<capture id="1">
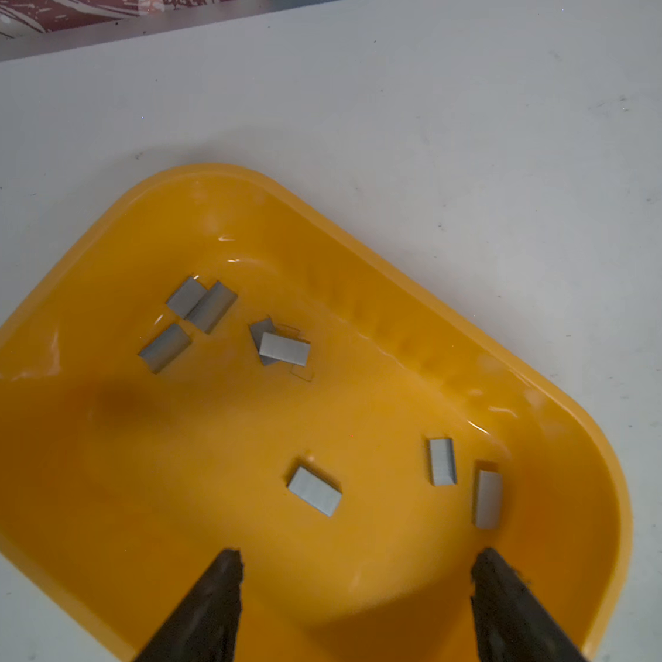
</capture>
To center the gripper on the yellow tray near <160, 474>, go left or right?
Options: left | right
left

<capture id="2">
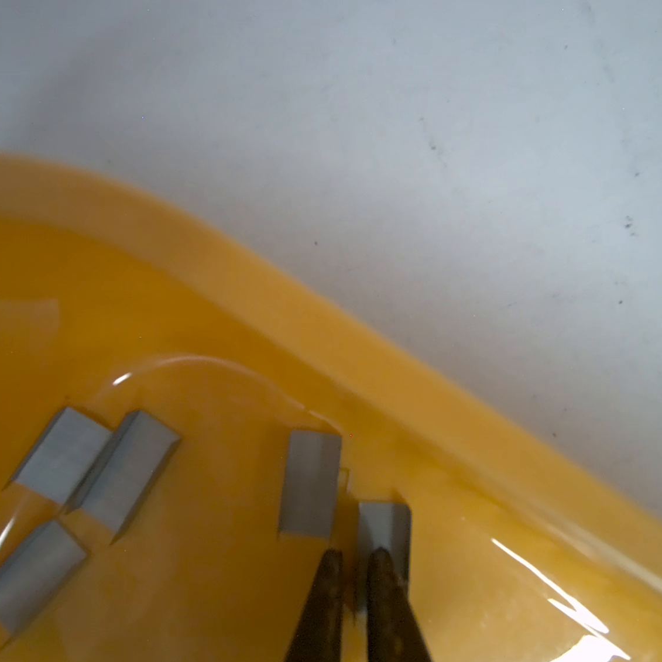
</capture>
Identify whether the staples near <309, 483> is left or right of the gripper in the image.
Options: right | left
left

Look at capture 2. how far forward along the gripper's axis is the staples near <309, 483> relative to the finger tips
1.1 cm

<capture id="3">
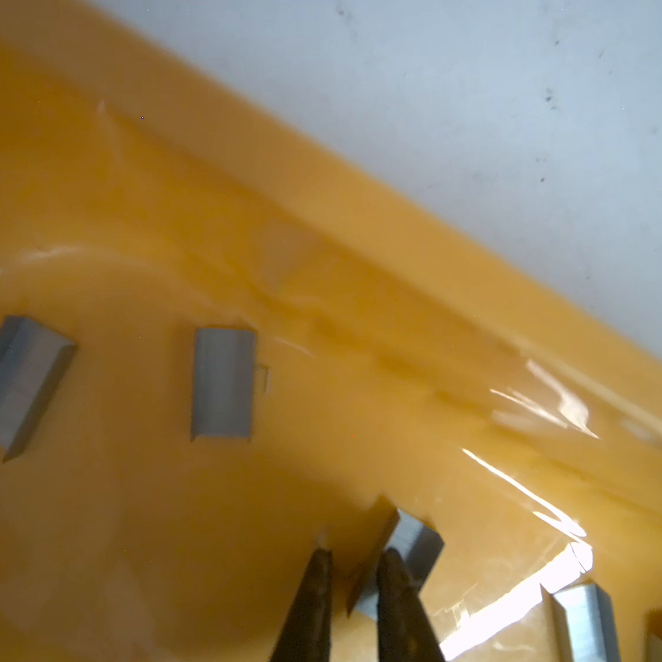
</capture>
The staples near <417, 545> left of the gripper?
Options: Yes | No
No

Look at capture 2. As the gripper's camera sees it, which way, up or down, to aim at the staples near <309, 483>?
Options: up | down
up

